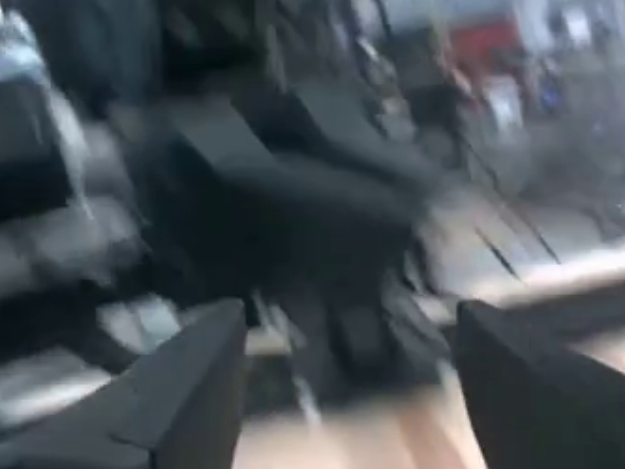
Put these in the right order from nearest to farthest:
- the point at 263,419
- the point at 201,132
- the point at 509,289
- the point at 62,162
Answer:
the point at 201,132 → the point at 62,162 → the point at 263,419 → the point at 509,289

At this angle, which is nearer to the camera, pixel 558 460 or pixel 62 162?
pixel 558 460

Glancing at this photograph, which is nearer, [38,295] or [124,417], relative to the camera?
[124,417]

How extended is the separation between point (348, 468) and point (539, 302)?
239 mm

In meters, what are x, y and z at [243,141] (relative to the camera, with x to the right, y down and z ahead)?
(-0.018, -0.025, 0.160)

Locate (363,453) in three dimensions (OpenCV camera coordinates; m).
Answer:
(0.032, 0.140, 0.396)

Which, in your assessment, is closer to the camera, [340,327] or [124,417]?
[124,417]

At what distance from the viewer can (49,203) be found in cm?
18.3

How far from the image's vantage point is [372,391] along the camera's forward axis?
1.498ft

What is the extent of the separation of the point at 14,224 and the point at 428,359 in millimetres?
345

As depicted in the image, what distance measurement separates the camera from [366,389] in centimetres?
45.6

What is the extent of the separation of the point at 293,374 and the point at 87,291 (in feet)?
1.06

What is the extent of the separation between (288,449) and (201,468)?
0.36 metres

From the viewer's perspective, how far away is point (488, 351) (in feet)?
0.30

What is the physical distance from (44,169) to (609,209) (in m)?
3.25

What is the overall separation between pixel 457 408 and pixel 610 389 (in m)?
0.37

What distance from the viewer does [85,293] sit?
182 mm

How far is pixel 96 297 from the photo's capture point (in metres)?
0.18

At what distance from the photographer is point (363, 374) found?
0.46 m

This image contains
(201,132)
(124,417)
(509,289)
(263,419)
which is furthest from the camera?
(509,289)

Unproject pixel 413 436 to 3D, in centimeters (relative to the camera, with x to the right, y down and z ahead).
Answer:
(6.6, 13.1, 40.3)

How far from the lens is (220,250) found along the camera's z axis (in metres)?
0.17

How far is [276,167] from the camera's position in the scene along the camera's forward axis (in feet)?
0.53
